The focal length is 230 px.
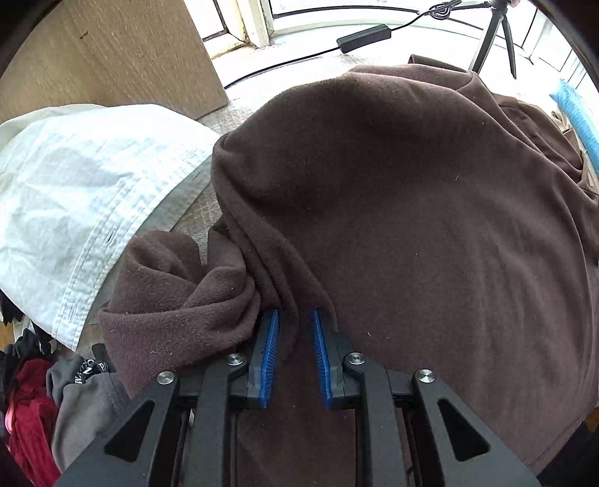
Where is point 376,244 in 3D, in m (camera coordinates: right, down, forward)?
(0.050, -0.004, 0.139)

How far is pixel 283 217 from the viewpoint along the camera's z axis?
13.6 centimetres

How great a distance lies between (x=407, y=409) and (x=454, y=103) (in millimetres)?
193

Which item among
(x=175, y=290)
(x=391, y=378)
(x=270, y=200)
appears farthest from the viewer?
(x=270, y=200)

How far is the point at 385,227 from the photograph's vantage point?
14.1 cm

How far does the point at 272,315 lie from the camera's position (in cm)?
11.4

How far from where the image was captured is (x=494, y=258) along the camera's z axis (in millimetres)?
128

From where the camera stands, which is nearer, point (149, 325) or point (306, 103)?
point (149, 325)

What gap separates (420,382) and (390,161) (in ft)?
0.419

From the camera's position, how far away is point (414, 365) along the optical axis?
0.385ft

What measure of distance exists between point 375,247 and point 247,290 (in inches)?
3.21

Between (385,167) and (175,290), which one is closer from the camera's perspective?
(175,290)

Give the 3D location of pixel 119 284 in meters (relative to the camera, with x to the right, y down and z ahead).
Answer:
(-0.084, 0.015, 0.085)

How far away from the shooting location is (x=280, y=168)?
0.395 feet

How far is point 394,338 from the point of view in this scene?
0.125 m

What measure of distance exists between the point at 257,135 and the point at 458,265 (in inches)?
6.02

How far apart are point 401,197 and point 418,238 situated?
30 millimetres

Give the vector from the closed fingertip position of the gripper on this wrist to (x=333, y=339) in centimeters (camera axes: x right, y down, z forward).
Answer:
(1.6, 0.4, -3.4)

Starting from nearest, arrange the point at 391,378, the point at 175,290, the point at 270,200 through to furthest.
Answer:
the point at 391,378 < the point at 175,290 < the point at 270,200

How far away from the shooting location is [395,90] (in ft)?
0.344

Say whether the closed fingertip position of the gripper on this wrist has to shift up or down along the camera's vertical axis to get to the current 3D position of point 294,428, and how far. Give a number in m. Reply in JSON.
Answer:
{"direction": "down", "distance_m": 0.076}

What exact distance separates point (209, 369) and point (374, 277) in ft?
0.344

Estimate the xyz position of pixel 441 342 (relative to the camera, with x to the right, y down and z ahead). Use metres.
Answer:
(0.093, 0.058, 0.119)

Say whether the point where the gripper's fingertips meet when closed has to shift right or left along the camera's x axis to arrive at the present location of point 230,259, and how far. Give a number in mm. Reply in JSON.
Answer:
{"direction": "left", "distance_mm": 33}

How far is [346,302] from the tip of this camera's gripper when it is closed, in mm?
30

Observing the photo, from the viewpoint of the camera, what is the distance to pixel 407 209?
14.2 centimetres
